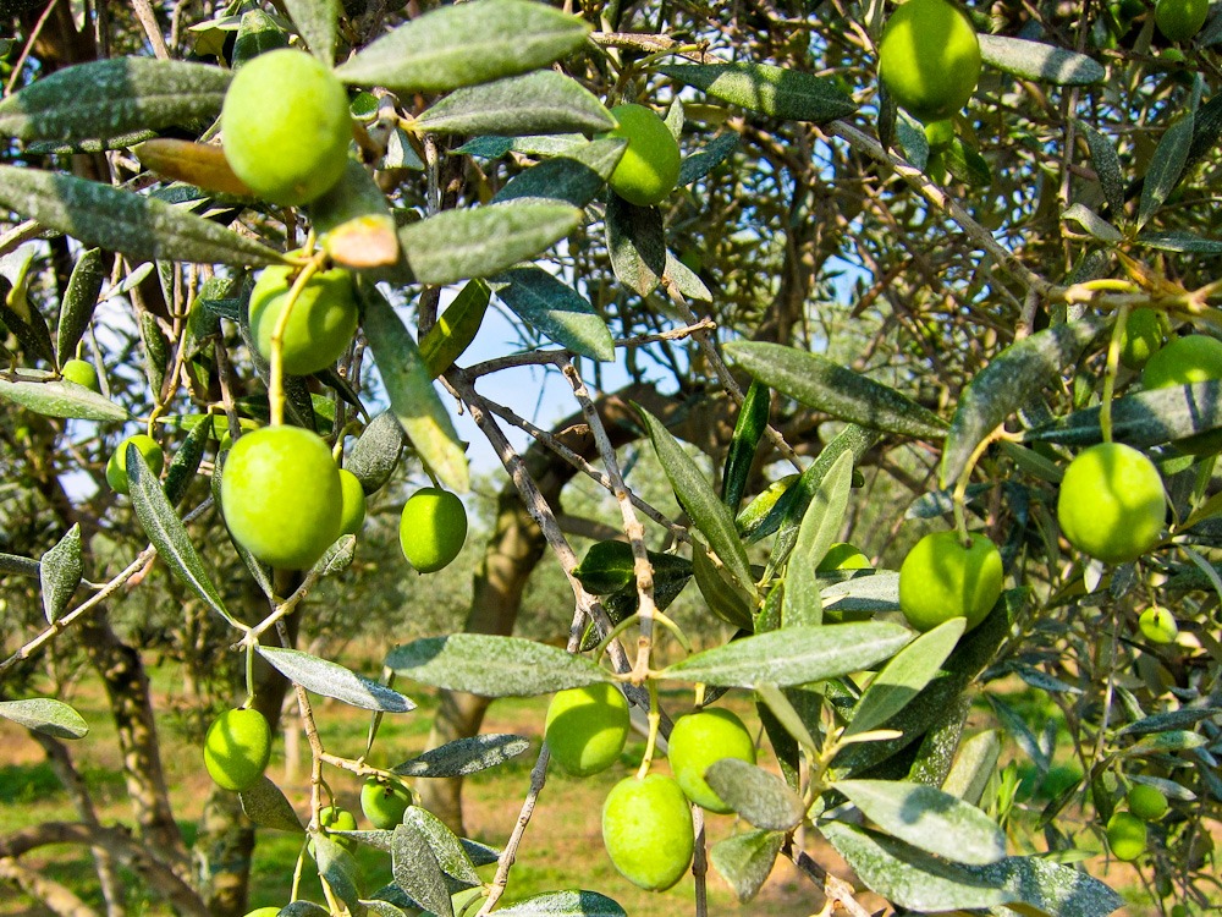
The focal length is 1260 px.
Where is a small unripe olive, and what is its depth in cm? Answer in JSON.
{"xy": [286, 127], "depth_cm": 18.9}
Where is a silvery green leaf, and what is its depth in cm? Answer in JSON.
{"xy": [335, 681], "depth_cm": 27.6}
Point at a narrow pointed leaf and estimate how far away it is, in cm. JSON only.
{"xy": [793, 655], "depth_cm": 22.0}
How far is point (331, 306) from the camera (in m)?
0.21
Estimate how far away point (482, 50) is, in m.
0.20
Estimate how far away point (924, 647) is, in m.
0.23
